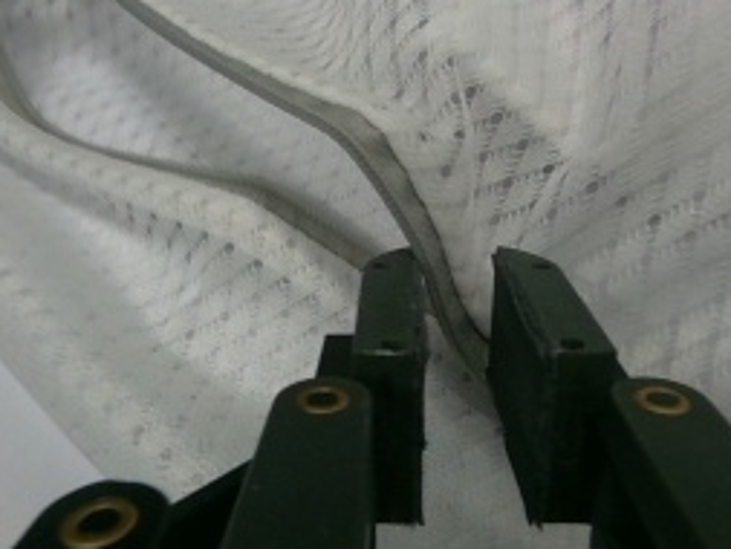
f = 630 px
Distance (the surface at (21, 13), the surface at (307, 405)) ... 15.9cm
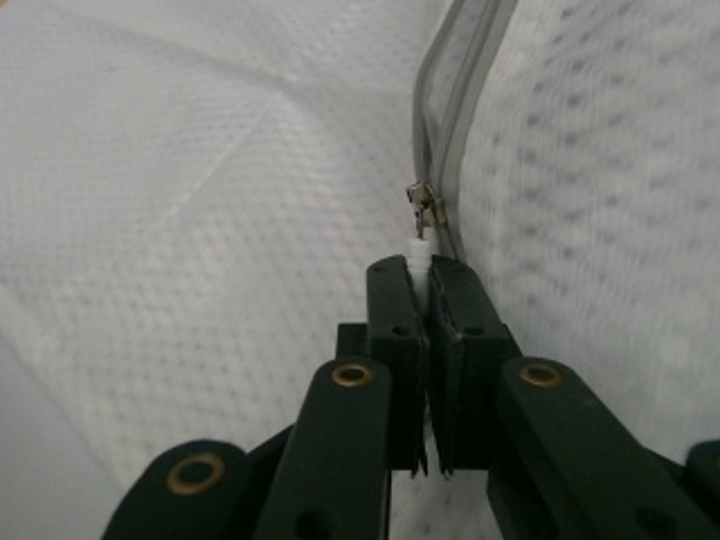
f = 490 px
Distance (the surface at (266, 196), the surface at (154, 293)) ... 4.9cm
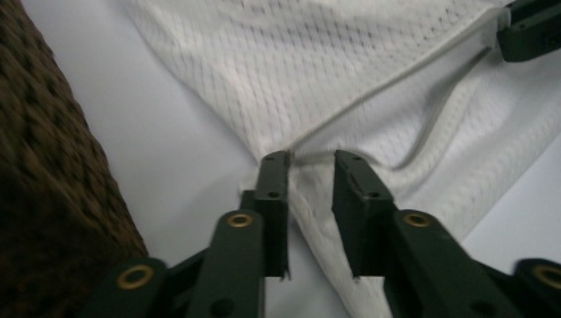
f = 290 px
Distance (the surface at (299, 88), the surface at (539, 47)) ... 13.6cm
